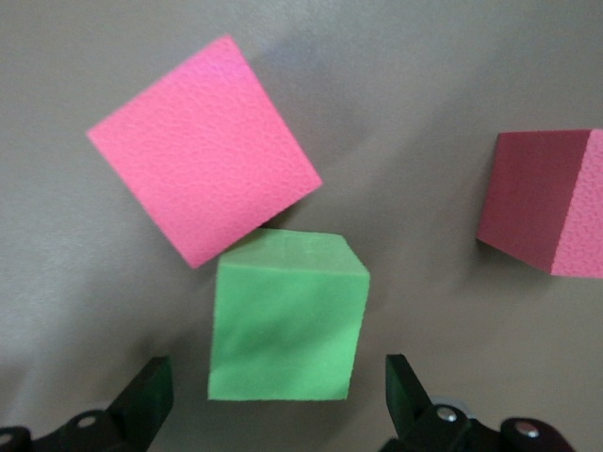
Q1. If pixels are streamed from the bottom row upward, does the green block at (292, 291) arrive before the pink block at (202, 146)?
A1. yes

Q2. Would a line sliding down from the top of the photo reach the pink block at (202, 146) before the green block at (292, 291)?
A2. yes

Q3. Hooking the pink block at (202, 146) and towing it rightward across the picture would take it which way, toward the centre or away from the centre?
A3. toward the centre

